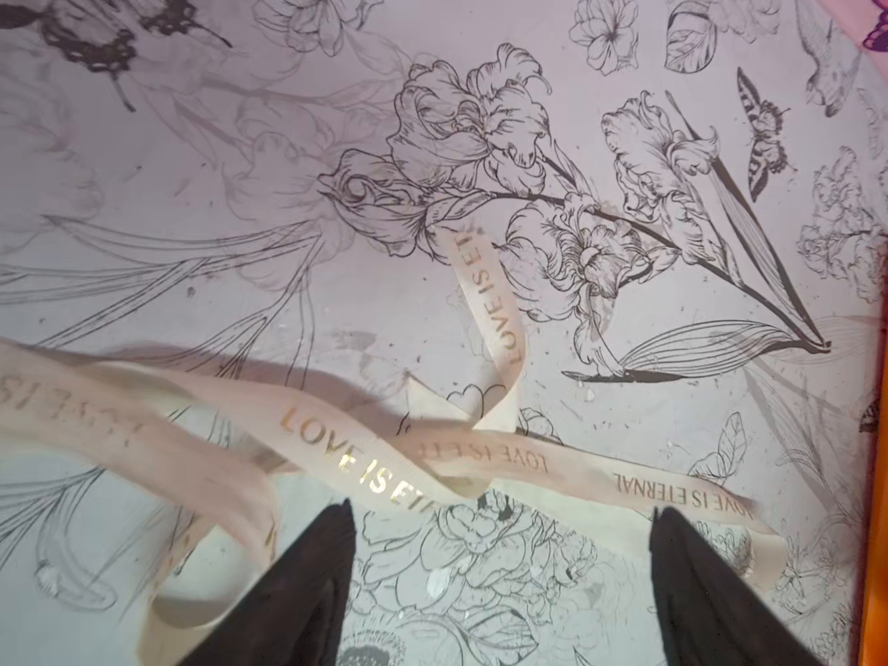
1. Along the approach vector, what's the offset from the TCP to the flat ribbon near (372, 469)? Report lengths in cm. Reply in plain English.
Around 7.1 cm forward.
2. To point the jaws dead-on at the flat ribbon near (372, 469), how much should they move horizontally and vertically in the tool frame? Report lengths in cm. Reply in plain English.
Go 5.1 cm left and 6.1 cm down.
